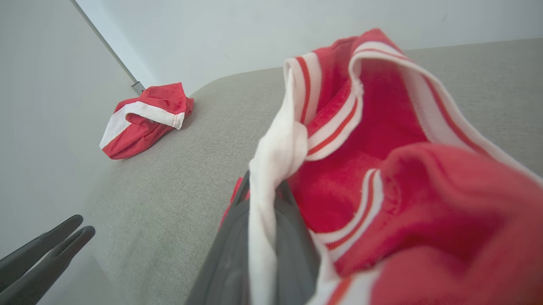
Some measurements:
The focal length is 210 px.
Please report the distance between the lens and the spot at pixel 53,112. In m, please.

0.724

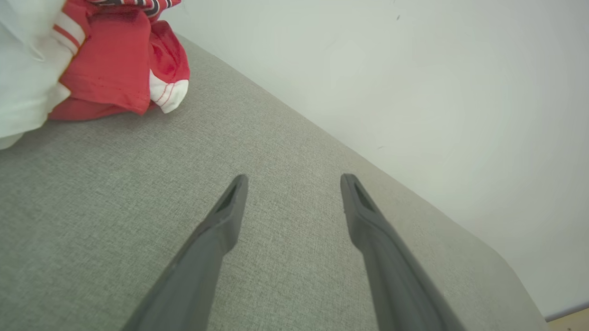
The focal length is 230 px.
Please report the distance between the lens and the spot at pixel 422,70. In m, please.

0.535

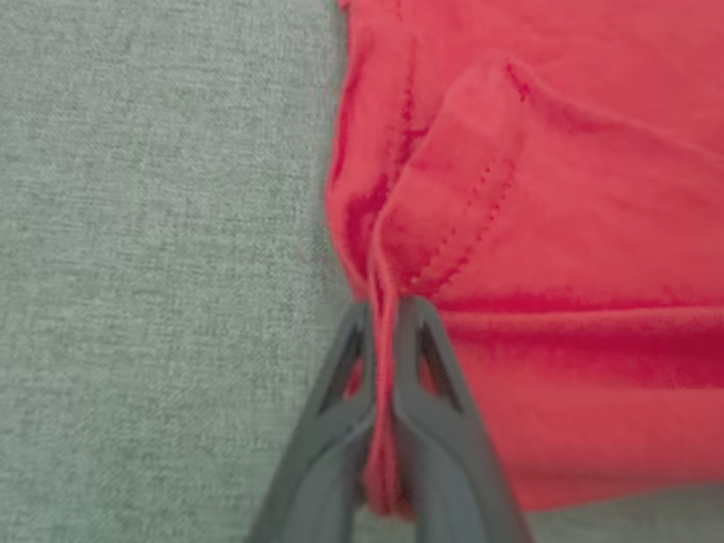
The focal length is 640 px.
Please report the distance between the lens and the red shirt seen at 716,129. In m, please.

0.166

